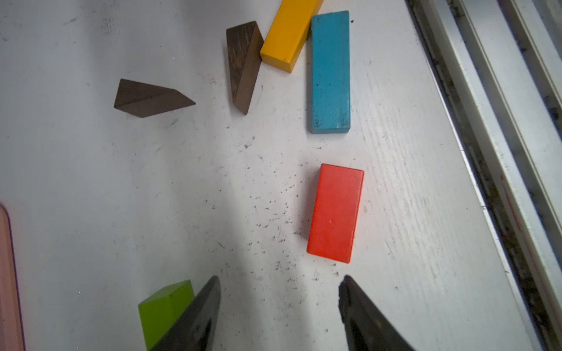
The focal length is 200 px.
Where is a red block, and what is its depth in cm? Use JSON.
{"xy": [340, 182], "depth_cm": 13.5}
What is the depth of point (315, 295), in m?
0.16
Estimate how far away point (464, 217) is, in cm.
14.5
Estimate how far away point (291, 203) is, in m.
0.17
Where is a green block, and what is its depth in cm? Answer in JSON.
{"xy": [161, 310], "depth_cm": 15.6}
